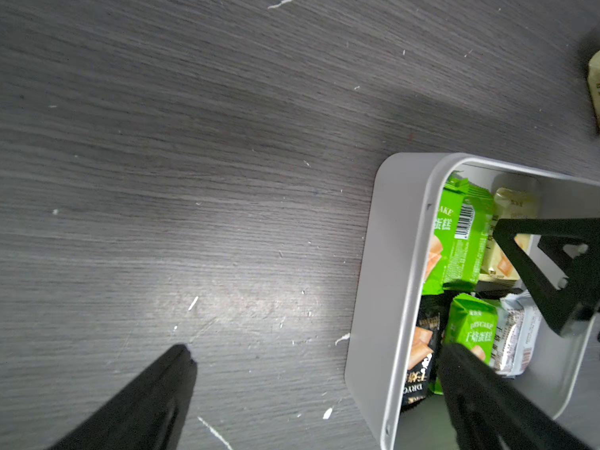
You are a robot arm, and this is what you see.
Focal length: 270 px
### What's the forward offset of the storage box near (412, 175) from the fingertips along the tool axis? Use a full sentence.
For the fingertips to be even with the storage box, the arm must advance 3.2 inches.

### 2 inches forward along the gripper axis — would that still leave it short of the green DRYCAKE packet near (472, 318)? Write 1 for yes and 0 for no.
1

### Estimate the left/right move needed to align the gripper with the green DRYCAKE packet near (472, 318). Use a full sentence.
The left/right displacement of the green DRYCAKE packet near (472, 318) relative to the tool tip is 4.9 inches right.

### sideways + vertical offset from gripper axis to the storage box
Use a full sentence.
Aiming the tool tip at the storage box without moving forward requires 2.4 inches right and 1.4 inches up.

